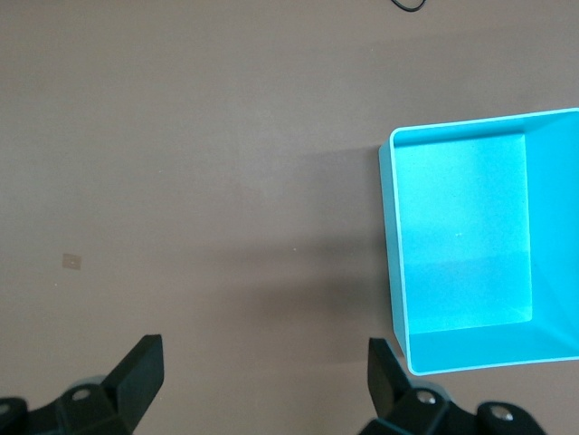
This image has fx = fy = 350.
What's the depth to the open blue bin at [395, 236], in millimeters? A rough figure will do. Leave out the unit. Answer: 451
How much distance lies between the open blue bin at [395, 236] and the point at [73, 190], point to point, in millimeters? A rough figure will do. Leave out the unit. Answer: 484
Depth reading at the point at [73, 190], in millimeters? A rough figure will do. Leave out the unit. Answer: 538
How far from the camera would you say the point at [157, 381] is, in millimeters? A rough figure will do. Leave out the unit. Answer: 145
